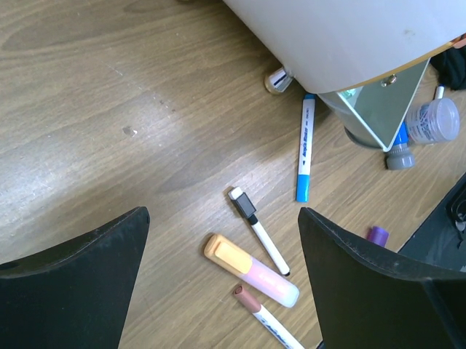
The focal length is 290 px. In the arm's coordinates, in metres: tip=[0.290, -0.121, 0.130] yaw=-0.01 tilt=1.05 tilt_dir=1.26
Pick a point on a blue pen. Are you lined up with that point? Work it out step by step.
Blue pen: pixel (303, 183)
Going straight down, the gripper lands at: (168, 210)
Gap right in the image ≈ 0.146 m
Gap up in the image ≈ 0.028 m
Image right, in the arm's axes = (cos(yaw), sin(yaw)) = (cos(-0.01), sin(-0.01)) = (1.000, -0.010)
Image up, in the arm's axes = (-sin(yaw), cos(yaw)) = (0.010, 1.000)
Move = gap right × image right + gap up × image up = 0.146 × (1.000, -0.010) + 0.028 × (0.010, 1.000) = (0.146, 0.027) m
Goal = tip + move = (0.290, -0.121) + (0.146, 0.027) = (0.436, -0.094) m
Length of the move = √(0.146² + 0.027²) = 0.148 m
Lined up (within 0.02 m)? 0.148 ≥ 0.02, so no
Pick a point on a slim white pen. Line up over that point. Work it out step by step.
Slim white pen: pixel (238, 196)
Going straight down, the gripper lands at: (168, 210)
Gap right in the image ≈ 0.064 m
Gap up in the image ≈ 0.013 m
Image right, in the arm's axes = (cos(yaw), sin(yaw)) = (cos(-0.01), sin(-0.01)) = (1.000, -0.010)
Image up, in the arm's axes = (-sin(yaw), cos(yaw)) = (0.010, 1.000)
Move = gap right × image right + gap up × image up = 0.064 × (1.000, -0.010) + 0.013 × (0.010, 1.000) = (0.064, 0.012) m
Goal = tip + move = (0.290, -0.121) + (0.064, 0.012) = (0.354, -0.109) m
Length of the move = √(0.064² + 0.012²) = 0.065 m
Lined up to begin with (within 0.02 m)? 0.065 ≥ 0.02, so no
